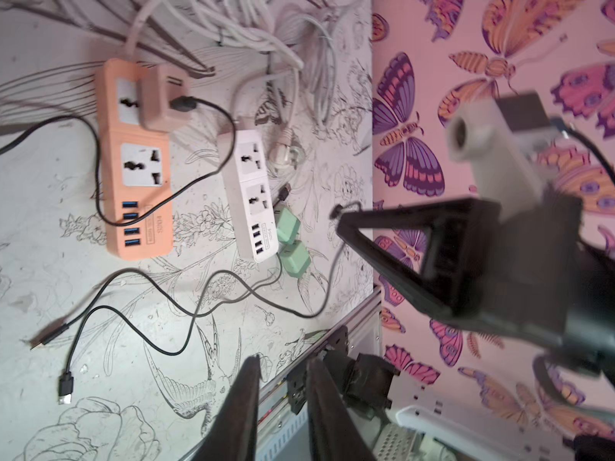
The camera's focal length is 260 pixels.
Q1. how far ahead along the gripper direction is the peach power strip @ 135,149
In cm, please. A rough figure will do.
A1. 17

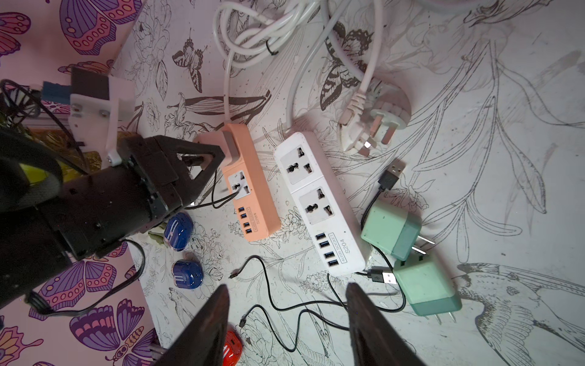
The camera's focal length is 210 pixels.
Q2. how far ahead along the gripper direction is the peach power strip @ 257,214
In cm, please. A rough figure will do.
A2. 17

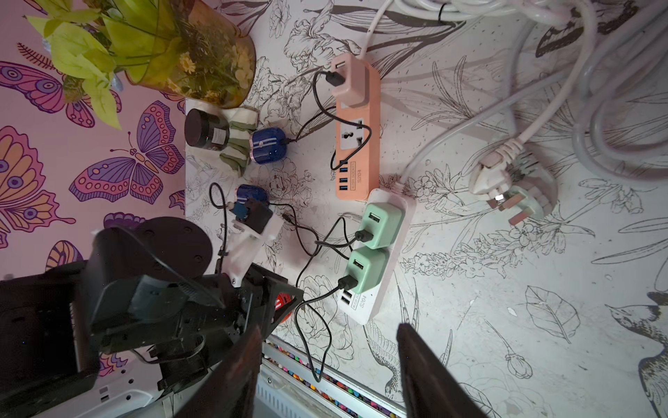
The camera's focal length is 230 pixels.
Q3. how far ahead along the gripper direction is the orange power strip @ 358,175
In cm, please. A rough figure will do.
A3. 22

